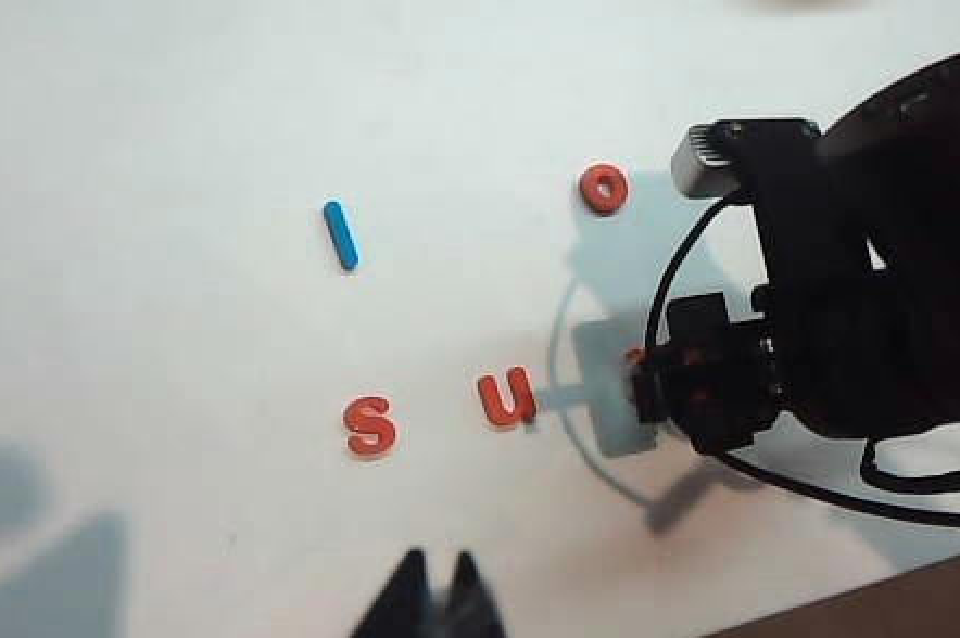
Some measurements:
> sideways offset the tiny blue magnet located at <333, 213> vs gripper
Left: 83 millimetres
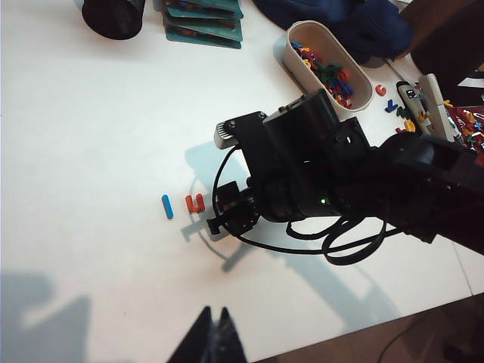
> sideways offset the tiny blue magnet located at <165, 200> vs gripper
Left: 100 millimetres
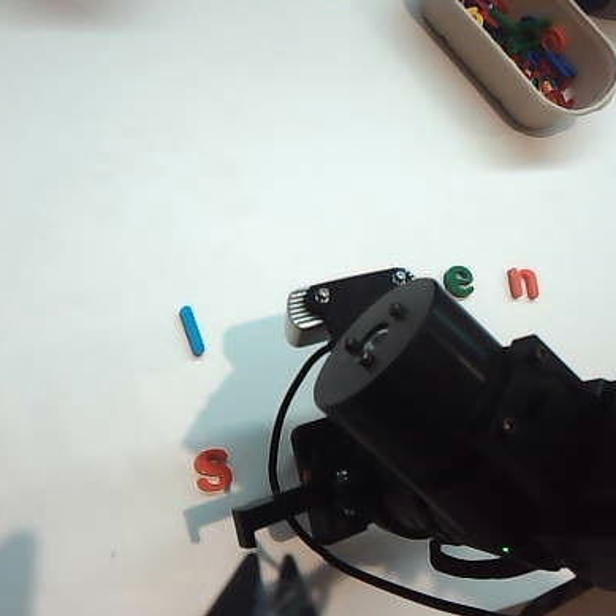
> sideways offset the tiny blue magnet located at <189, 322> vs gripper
Left: 85 millimetres
